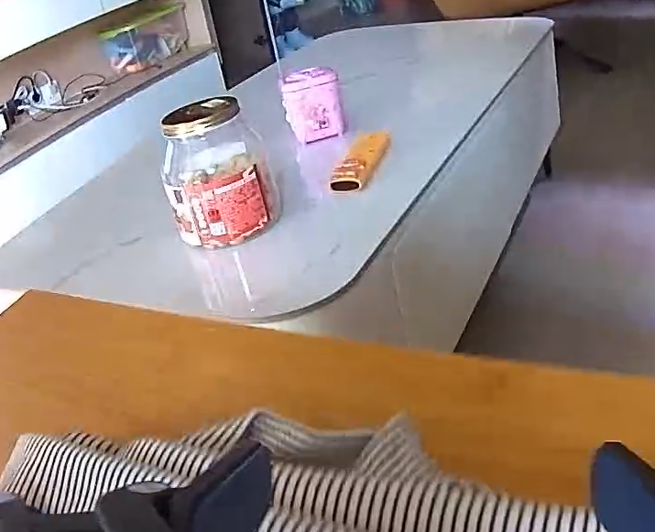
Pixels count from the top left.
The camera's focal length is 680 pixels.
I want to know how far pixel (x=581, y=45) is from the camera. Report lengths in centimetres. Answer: 253
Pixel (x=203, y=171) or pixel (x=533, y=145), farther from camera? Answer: pixel (x=533, y=145)
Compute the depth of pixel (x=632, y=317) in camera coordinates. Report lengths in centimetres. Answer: 109
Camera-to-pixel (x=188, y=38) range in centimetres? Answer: 277
